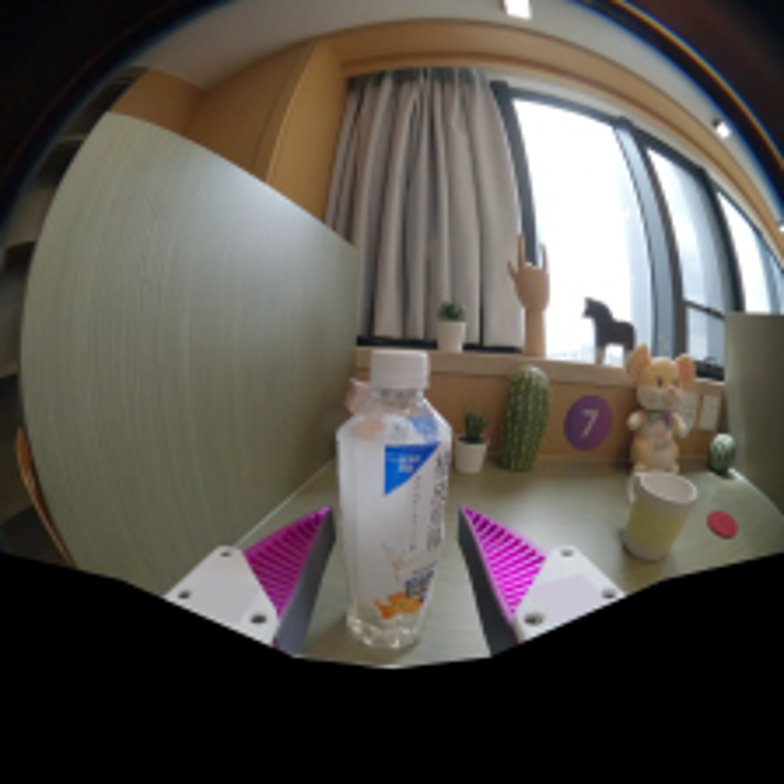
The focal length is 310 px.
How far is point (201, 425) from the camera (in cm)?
23.5
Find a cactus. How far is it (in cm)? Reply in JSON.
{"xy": [526, 411], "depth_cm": 48.0}
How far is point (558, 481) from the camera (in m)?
0.463
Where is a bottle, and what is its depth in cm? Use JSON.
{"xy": [397, 449], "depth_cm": 14.1}
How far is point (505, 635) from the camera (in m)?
0.061
